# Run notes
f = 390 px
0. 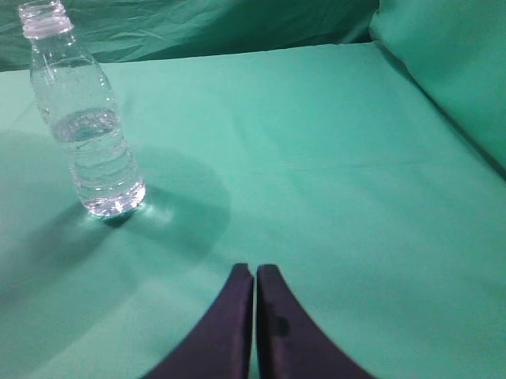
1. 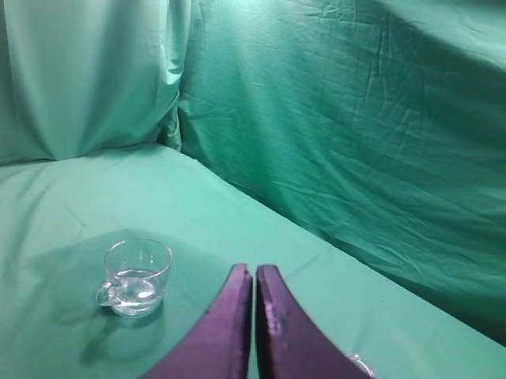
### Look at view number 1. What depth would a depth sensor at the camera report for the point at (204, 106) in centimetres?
95.8 centimetres

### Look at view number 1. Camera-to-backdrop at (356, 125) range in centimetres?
71.2 centimetres

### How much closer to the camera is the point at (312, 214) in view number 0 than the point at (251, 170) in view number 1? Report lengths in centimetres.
57.8 centimetres

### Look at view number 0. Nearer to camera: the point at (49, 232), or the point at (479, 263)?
The point at (479, 263)

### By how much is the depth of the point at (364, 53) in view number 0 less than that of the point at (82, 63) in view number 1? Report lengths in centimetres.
21.9 centimetres

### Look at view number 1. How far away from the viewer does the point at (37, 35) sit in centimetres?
72.7 centimetres

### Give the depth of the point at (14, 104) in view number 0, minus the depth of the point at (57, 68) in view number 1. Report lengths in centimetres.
-22.1 centimetres

